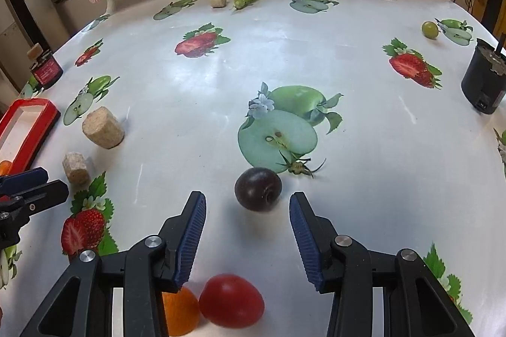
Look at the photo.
In a depth map where nearer surfaces are rendered brighter, which of the small orange mandarin at (x=180, y=311) or the dark purple round plum would appear darker?
the dark purple round plum

If the image were displayed upside down on a monitor, which of the small green round fruit at (x=430, y=29) or the dark purple round plum would a viewer see further up the screen?
the dark purple round plum

If two balls were rolled at equal speed straight from the camera, one to the small green round fruit at (x=430, y=29) and one to the red tomato at (x=231, y=301), which object would be hit first, the small green round fruit at (x=430, y=29) or the red tomato at (x=231, y=301)?
the red tomato

If a scanner bar swept this photo starting at its right side, which would it pass over sooner, the small green round fruit at (x=430, y=29) or the dark purple round plum?
the small green round fruit

Imagine a barrier running down the left edge of the frame. Which would be nearer to it sideways, the small orange mandarin at (x=180, y=311) or the dark purple round plum?
the small orange mandarin

